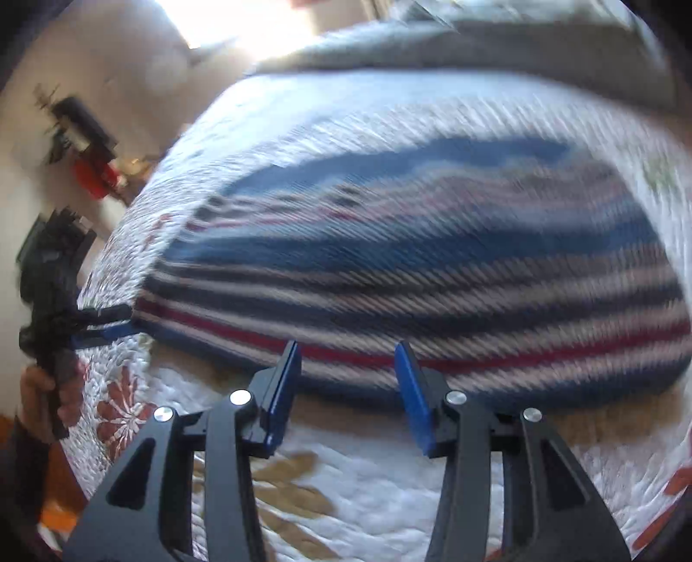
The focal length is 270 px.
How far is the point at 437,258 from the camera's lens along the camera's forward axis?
17.7 cm

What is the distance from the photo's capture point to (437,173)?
0.233 metres

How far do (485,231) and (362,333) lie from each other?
0.117m

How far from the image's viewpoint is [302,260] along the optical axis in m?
0.212

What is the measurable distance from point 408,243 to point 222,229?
0.667 ft

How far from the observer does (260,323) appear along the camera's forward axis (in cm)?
19.8

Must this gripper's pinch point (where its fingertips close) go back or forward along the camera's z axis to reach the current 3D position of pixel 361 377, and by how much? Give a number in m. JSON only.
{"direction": "forward", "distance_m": 0.028}

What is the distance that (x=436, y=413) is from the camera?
0.069 metres

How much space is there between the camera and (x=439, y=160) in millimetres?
249

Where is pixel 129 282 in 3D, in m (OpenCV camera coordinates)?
(-0.407, -0.005, 0.368)

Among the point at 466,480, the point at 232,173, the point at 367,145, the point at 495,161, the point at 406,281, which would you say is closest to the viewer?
the point at 466,480

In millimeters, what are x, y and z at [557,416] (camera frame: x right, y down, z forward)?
(129, 81, 109)

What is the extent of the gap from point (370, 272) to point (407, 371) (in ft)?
0.343

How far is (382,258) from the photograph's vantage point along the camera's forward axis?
0.628 feet

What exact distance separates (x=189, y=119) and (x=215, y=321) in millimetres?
2380

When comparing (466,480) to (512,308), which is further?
(512,308)

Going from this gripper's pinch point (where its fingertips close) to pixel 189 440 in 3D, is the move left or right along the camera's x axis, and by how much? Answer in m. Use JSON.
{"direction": "left", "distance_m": 0.054}

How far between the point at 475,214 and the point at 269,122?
0.631 meters

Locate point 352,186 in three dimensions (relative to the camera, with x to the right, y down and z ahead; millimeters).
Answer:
(4, -103, 262)

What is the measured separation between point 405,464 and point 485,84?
592 mm

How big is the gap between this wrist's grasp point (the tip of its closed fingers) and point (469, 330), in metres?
0.076

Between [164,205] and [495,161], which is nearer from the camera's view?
[495,161]

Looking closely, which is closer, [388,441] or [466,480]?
[466,480]

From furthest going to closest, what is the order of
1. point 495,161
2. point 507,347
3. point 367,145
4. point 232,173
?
point 232,173 > point 367,145 > point 495,161 > point 507,347

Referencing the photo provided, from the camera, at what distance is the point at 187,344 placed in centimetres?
21.9

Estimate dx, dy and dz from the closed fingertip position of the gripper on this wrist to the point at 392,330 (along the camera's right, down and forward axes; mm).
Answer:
(27, -8, 36)

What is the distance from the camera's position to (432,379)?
8.5 centimetres
